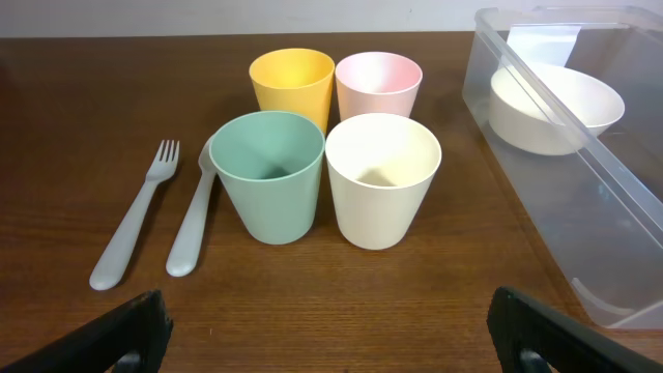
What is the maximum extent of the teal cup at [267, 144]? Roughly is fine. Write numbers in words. Ten centimetres.
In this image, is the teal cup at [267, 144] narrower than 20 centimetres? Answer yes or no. Yes.
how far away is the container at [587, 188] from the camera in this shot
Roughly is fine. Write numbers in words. Twenty-one centimetres.
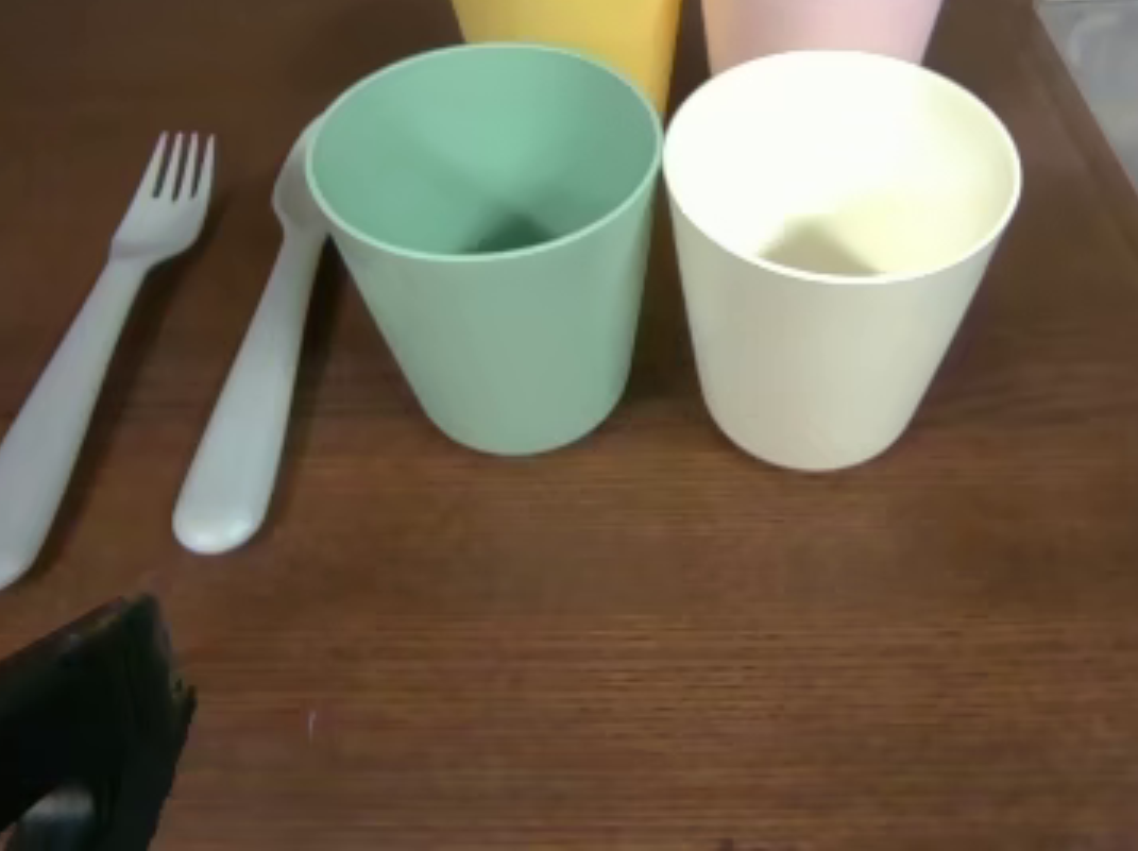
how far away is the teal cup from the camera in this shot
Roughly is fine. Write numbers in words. Twenty-seven centimetres.
